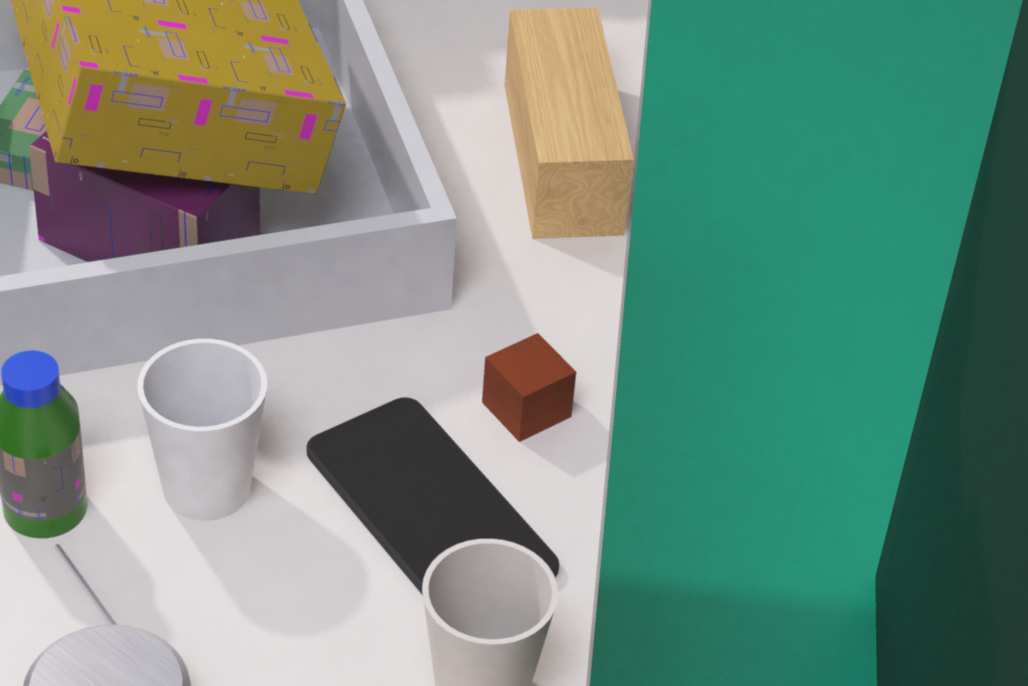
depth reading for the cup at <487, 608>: 1.28 metres.
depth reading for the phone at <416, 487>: 1.38 metres.
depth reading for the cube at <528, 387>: 1.40 metres.
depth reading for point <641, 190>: 2.65 metres.
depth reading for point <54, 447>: 1.30 metres.
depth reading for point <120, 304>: 1.41 metres.
